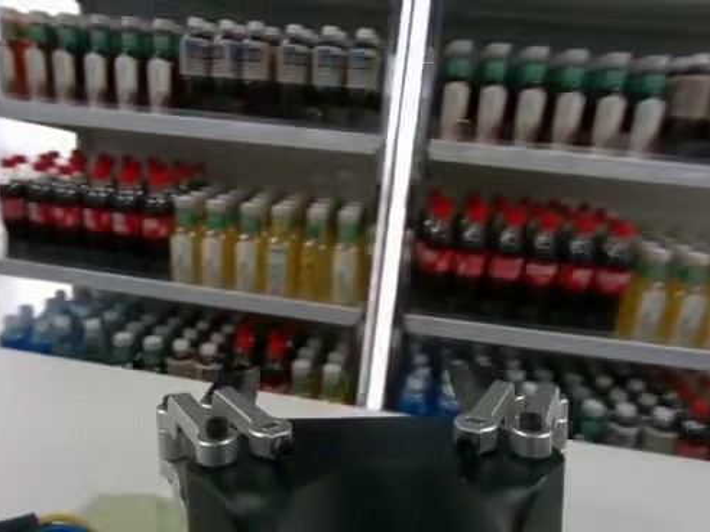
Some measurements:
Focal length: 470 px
what is distance of the spot at pixel (243, 133) to the camera
Give it in millimetres. Answer: 973 mm
Give me the range from the camera to the spot at pixel (298, 217). Give it in millimetres. Answer: 1060 mm
The spot at pixel (138, 266) — depth in millimetres? Answer: 1074 mm
If I'm looking through this camera, how far away is the spot at pixel (369, 158) in millimetres? Answer: 1284 mm
Tell me the distance from the viewpoint to the spot at pixel (337, 236). Give it in millimetres. Answer: 1040 mm
